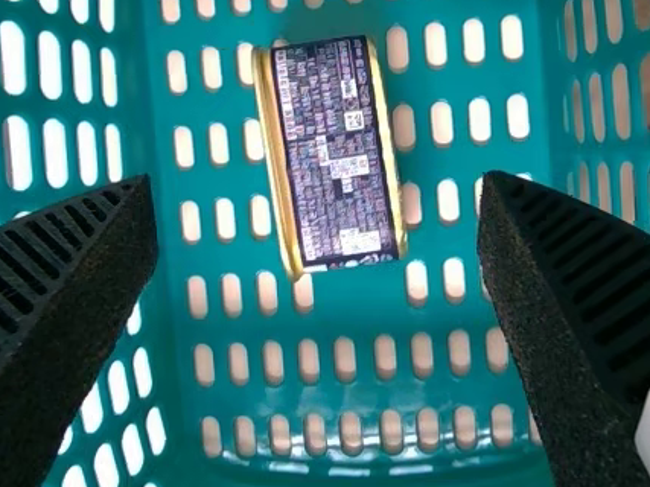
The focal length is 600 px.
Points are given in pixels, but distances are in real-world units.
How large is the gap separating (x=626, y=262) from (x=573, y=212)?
0.67 inches

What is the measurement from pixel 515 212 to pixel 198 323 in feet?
0.727

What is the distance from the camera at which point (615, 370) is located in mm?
78

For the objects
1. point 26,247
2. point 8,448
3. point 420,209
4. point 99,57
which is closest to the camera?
point 8,448

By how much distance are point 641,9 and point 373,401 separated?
8.25 inches

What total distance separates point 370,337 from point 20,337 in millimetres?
222

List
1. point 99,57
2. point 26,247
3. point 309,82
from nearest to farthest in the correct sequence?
point 26,247 < point 309,82 < point 99,57

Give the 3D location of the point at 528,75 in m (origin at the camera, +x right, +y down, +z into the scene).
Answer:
(0.096, -0.079, 0.269)

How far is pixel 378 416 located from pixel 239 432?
71 mm

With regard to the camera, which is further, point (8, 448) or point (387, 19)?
point (387, 19)

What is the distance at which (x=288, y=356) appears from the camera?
303 millimetres

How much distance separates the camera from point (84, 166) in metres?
0.248

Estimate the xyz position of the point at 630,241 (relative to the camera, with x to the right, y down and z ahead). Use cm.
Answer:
(5.3, 0.0, 10.1)

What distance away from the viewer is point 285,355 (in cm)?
30.3

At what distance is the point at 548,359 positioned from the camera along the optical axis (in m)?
0.095

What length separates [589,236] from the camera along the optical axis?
0.340 ft

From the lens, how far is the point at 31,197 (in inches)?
8.59

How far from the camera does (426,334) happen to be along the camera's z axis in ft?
0.962

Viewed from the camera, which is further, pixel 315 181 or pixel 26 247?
pixel 315 181

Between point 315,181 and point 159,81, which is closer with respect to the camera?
point 315,181

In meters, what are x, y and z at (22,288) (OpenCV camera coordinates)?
(-0.047, 0.007, 0.096)

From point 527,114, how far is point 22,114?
8.40 inches

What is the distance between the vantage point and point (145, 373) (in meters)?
0.289
